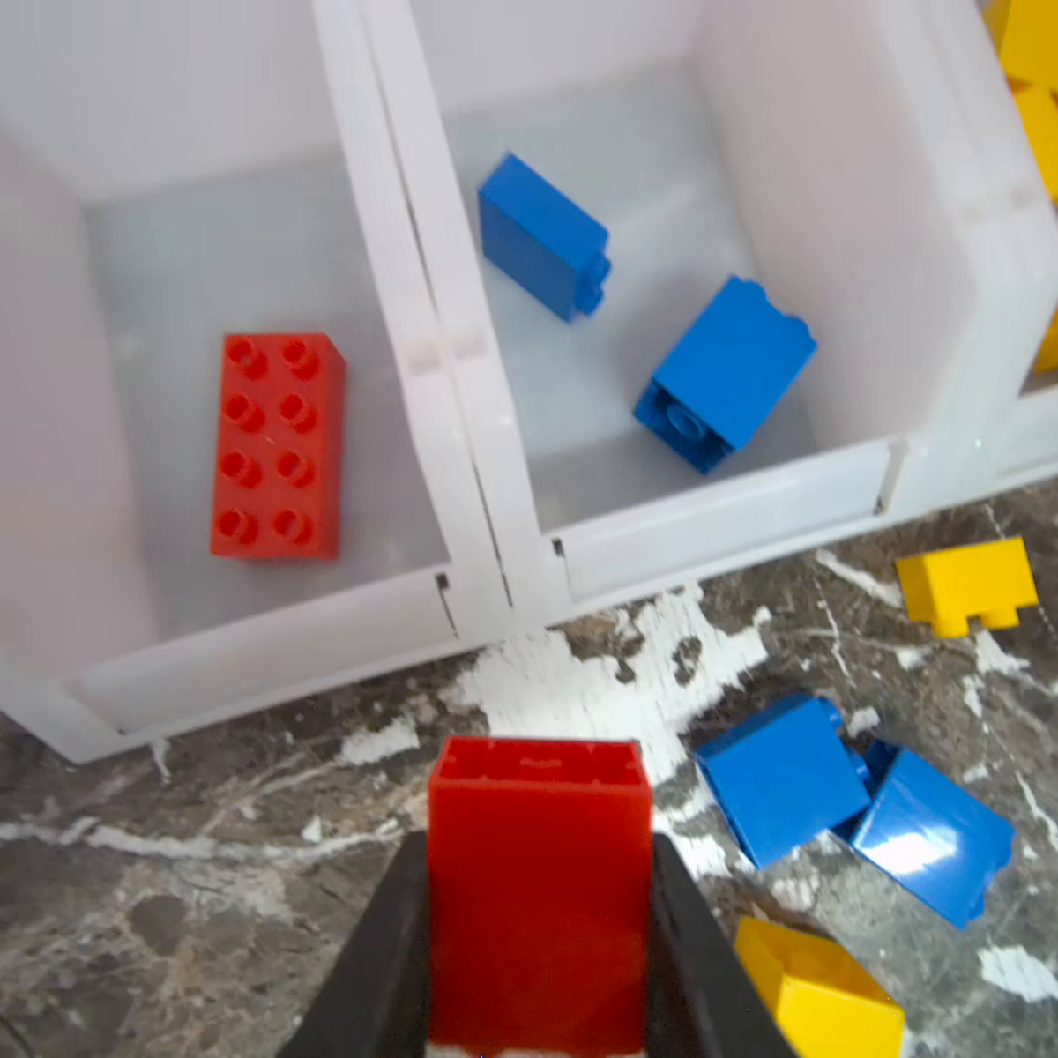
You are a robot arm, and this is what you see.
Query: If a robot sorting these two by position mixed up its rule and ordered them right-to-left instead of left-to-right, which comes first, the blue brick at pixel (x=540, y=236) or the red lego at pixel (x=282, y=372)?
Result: the blue brick
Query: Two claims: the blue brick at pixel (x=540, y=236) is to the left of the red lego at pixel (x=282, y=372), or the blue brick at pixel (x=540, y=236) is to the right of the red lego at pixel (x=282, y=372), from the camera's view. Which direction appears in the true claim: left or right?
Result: right
